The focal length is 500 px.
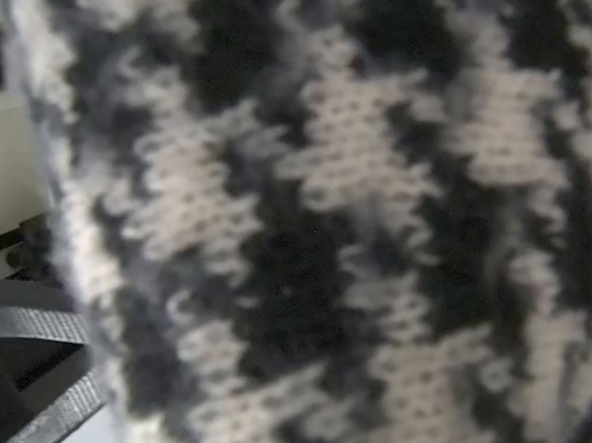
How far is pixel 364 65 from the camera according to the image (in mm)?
53

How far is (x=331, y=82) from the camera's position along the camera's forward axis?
53 mm

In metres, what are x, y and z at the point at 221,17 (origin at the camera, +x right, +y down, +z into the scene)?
(-0.007, -0.018, 0.052)

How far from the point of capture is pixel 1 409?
0.137m

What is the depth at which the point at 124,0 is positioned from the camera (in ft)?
0.170

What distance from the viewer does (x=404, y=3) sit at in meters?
0.055

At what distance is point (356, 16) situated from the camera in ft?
0.179

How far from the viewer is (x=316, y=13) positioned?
54 millimetres

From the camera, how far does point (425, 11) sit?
0.181 ft

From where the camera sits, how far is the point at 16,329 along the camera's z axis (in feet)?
0.398
